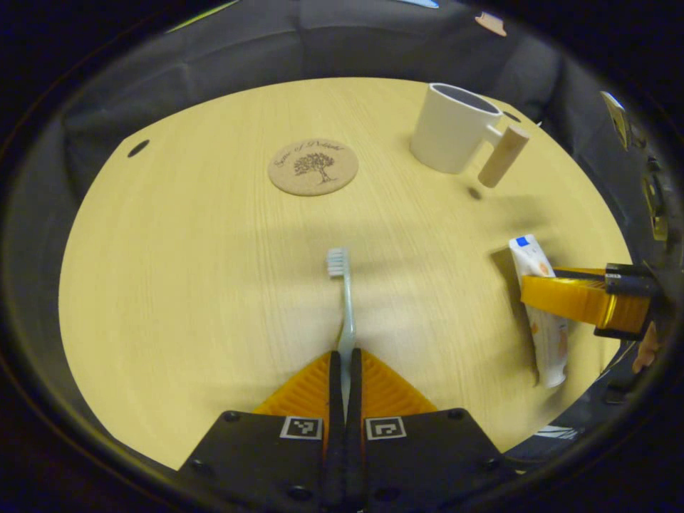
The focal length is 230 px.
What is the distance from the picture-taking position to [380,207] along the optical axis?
0.668ft

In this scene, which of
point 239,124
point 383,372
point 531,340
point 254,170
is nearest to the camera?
point 383,372

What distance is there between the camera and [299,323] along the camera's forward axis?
0.16 metres

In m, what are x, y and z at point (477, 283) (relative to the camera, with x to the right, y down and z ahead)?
(0.119, 0.027, 0.174)

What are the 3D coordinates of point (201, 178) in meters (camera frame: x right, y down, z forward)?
(-0.173, -0.111, 0.229)

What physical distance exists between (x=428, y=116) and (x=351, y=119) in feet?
0.46

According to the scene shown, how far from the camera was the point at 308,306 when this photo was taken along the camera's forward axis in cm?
16.6

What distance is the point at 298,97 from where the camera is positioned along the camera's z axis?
317 mm

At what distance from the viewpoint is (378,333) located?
0.16 meters

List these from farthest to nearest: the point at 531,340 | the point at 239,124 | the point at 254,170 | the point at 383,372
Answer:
the point at 239,124 → the point at 254,170 → the point at 531,340 → the point at 383,372

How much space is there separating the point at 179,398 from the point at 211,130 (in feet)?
1.39

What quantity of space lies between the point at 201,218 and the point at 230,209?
0.111 feet

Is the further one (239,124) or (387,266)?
(239,124)

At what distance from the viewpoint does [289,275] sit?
176 millimetres

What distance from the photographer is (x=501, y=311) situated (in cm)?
16.4

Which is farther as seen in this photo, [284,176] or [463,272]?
[284,176]

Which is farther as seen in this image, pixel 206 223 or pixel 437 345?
pixel 206 223

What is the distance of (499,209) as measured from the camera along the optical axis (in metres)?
0.21

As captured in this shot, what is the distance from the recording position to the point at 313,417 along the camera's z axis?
2.75 inches

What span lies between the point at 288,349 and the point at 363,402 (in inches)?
3.27

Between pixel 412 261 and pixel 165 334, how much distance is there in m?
0.23

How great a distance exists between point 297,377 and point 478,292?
16.2cm

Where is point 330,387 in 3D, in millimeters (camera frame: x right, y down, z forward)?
(-6, 77, 100)
